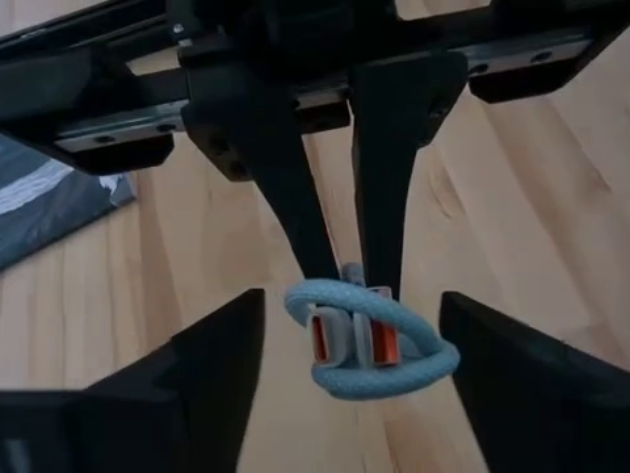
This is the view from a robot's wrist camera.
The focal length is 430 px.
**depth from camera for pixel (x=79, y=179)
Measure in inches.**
approximately 14.0 in

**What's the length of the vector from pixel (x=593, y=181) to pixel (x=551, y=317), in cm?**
approximately 10.1 cm

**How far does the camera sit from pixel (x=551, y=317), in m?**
approximately 0.246 m

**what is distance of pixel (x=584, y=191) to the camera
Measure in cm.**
approximately 27.7 cm

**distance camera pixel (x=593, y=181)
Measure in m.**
approximately 0.279 m

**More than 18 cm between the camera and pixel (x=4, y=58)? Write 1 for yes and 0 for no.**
1

